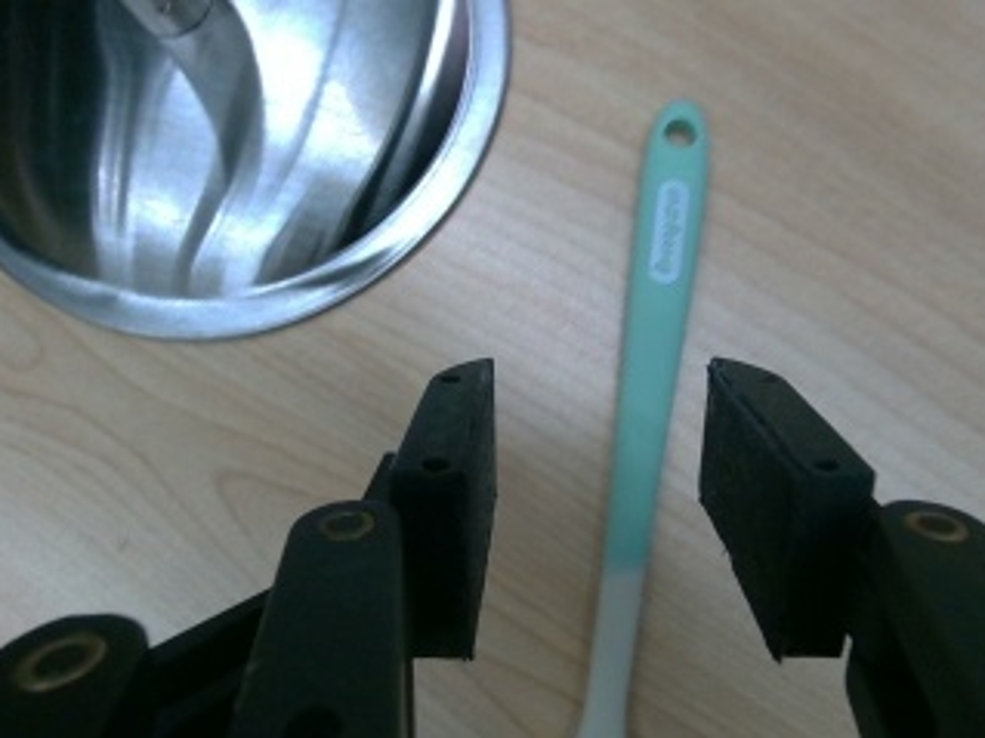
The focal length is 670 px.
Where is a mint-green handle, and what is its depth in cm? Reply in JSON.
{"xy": [671, 202], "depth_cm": 15.9}
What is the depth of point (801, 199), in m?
0.161
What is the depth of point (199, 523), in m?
0.157
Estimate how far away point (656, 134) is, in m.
0.161
